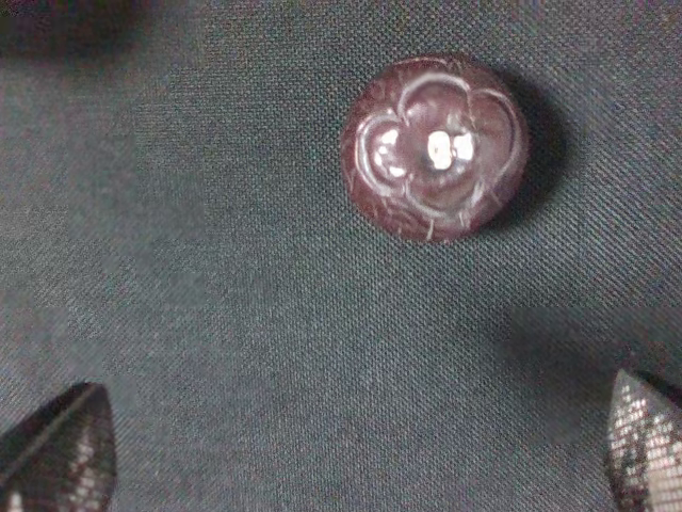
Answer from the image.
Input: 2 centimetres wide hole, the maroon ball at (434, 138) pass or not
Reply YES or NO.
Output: NO
